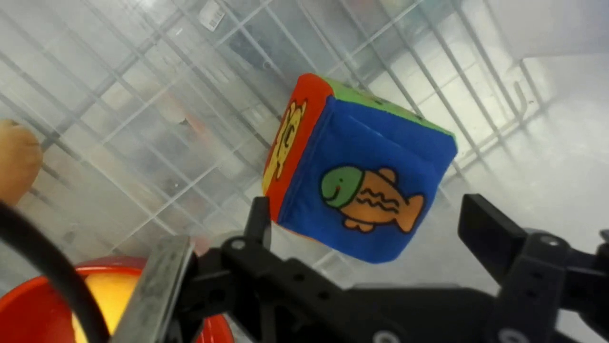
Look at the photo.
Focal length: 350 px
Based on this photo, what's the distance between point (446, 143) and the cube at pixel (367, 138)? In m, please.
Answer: Roughly 0.040 m in a straight line.
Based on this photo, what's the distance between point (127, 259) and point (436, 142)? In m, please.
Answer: Roughly 0.208 m in a straight line.
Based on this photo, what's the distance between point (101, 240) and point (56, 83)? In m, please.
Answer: Roughly 0.115 m in a straight line.
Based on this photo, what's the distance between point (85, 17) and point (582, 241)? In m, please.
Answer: Roughly 0.416 m in a straight line.
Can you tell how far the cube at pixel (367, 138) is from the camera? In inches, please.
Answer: It's about 6.4 in away.
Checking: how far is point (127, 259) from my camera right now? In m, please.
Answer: Point (127, 259) sits about 0.235 m away.
